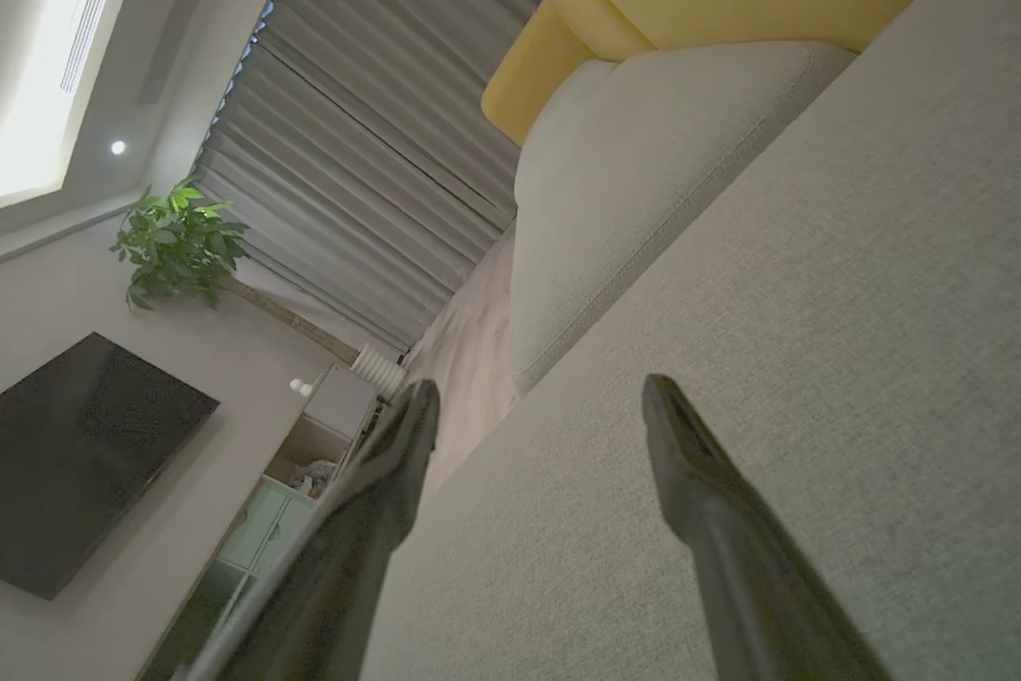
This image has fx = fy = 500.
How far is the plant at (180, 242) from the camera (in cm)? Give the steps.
Actual size ≈ 80.0 cm
Edge pixels: (140, 307), (208, 199)
Size in the image = √((208 - 140)² + (307 - 199)²) = 128 px
Distance from the camera = focal length · actual size / size in the image = 500 · 80.0 / 128 = 312.5 cm
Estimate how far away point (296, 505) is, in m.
2.39
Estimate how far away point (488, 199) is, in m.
3.78
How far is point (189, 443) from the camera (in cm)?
262.9
